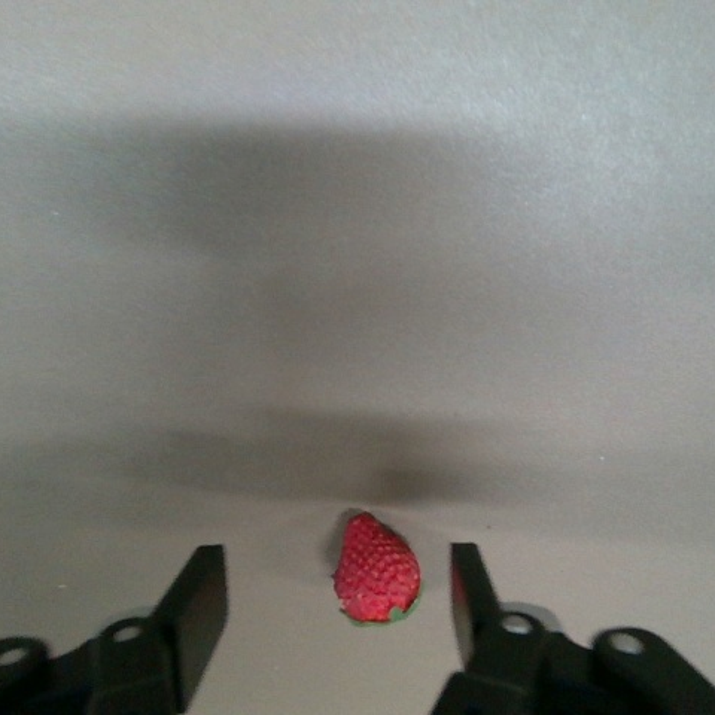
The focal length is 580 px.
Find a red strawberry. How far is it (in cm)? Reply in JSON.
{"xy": [377, 577], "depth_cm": 19.5}
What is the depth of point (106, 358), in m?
0.196
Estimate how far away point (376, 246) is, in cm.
17.9
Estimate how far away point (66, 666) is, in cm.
11.0
